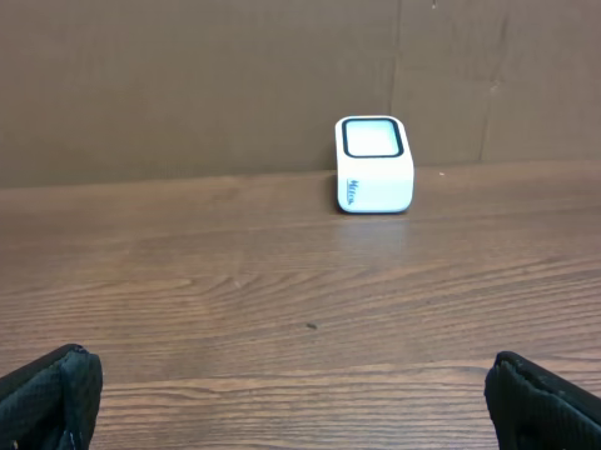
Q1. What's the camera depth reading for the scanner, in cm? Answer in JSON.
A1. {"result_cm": 48.2}

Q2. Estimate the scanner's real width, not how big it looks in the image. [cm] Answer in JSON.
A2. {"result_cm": 8.9}

